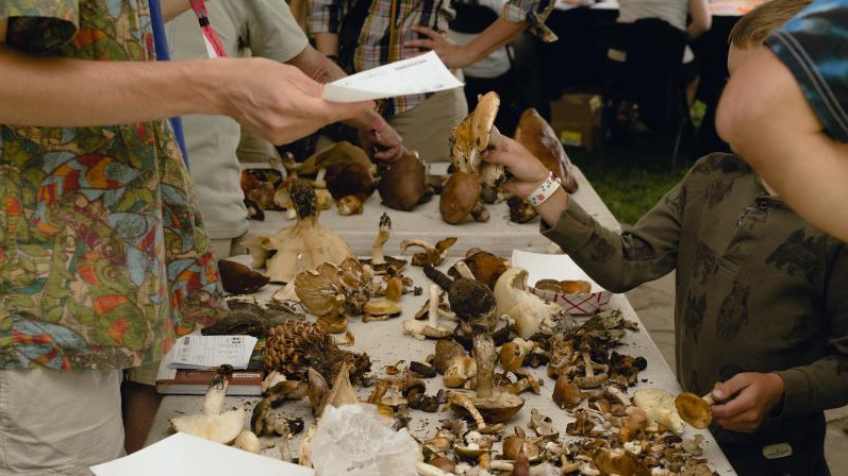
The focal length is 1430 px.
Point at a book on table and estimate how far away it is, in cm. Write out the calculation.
Pixel: (204, 375)
Edge pixels: (156, 374), (263, 369)
Apparent span = sqrt((263 - 156)^2 + (374 - 369)^2) = 107 px
Actual span ≈ 19.4 cm
Depth = focal length * actual span / apparent span = 1430 * 19.4 / 107 = 259.3 cm
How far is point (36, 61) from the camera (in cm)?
208.8
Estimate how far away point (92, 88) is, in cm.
210.7
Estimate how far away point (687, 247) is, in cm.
282.9
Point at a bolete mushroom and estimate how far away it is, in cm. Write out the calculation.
Pixel: (298, 242)
Edge pixels: (255, 267), (321, 225)
Apparent span = sqrt((321 - 255)^2 + (267 - 225)^2) = 78 px
Actual span ≈ 17.4 cm
Depth = focal length * actual span / apparent span = 1430 * 17.4 / 78 = 319.0 cm
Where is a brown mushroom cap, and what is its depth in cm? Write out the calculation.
Pixel: (546, 147)
Edge pixels: (521, 114), (577, 189)
Apparent span = sqrt((577 - 521)^2 + (189 - 114)^2) = 94 px
Actual span ≈ 20.5 cm
Depth = focal length * actual span / apparent span = 1430 * 20.5 / 94 = 311.9 cm
